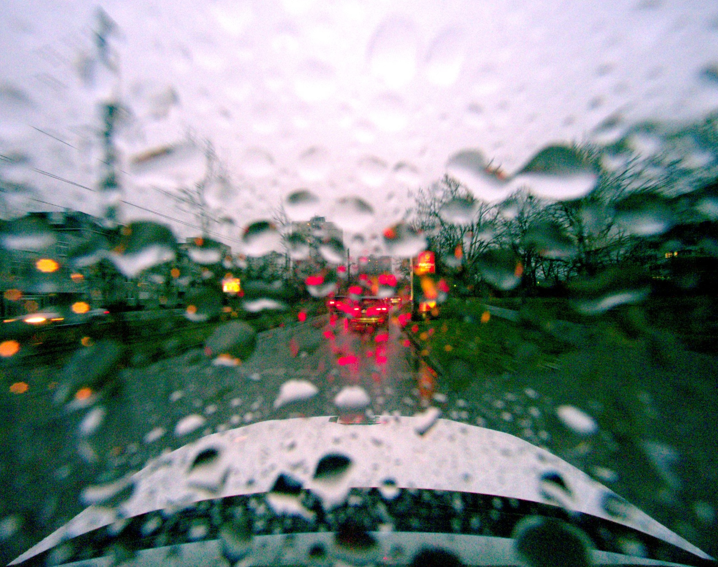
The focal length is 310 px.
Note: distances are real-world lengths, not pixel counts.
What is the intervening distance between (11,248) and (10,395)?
4585 cm

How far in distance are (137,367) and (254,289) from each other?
68342mm

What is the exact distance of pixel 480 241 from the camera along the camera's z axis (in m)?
20.7

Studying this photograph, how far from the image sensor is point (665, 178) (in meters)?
3.68

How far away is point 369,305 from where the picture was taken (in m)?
13.3

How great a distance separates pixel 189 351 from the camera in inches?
351

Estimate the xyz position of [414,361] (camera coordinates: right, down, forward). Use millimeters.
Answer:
(1351, 1896, 7677)

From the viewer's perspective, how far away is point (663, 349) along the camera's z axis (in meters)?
7.25

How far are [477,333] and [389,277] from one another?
4.29 metres

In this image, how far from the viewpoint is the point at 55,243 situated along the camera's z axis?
134ft

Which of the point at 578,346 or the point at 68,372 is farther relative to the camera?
the point at 578,346

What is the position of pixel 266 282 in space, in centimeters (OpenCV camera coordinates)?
(-2100, -29, 7066)

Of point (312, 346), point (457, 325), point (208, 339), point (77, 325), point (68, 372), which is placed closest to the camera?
point (68, 372)

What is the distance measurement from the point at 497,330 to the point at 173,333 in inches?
516

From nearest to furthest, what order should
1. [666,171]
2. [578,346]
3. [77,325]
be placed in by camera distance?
[666,171]
[578,346]
[77,325]

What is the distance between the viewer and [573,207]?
3.63m

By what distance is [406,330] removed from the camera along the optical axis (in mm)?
13078

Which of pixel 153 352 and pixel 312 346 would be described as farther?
pixel 312 346

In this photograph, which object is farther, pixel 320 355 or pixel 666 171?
pixel 320 355

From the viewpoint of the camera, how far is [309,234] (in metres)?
23.7

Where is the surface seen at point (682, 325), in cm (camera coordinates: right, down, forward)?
(1102, 144, 1100)

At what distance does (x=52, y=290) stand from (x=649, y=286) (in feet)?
247

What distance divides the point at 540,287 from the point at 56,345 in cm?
6631
